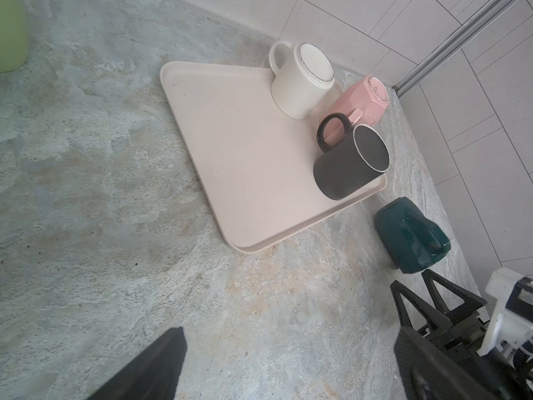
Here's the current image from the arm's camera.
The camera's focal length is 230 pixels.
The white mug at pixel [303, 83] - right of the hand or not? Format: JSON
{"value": true}
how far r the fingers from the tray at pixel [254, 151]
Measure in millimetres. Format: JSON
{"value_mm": 287}
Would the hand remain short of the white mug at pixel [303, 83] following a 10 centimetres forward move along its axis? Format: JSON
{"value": true}
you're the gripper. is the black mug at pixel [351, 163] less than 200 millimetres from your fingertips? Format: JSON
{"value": false}
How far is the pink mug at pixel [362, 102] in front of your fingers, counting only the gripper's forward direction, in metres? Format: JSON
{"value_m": 0.345}
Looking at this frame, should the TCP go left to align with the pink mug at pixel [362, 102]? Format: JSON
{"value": false}
